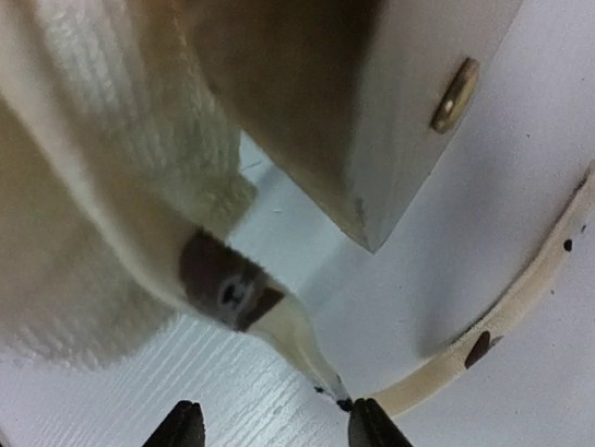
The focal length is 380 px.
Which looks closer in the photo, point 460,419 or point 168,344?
point 460,419

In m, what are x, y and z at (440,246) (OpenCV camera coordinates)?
(0.055, 0.009, 0.138)

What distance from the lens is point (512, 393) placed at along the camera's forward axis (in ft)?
0.41

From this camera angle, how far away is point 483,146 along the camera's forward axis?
13.8 centimetres

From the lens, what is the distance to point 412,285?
0.455ft

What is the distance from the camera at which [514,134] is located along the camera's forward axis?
0.14 meters

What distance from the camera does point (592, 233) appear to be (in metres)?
0.12

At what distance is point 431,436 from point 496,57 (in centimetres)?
16.3

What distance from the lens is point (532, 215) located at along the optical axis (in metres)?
0.13

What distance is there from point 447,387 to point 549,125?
0.12 meters

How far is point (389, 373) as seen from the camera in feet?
0.45

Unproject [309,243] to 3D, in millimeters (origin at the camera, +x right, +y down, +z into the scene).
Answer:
(5, 8, 149)

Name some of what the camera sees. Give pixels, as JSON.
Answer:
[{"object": "brass screw", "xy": [453, 94]}]

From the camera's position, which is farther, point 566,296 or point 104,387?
point 104,387

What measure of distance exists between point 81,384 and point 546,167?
9.73 inches

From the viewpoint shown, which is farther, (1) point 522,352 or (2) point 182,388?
(2) point 182,388

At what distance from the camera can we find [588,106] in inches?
5.07

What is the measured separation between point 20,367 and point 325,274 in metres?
0.20
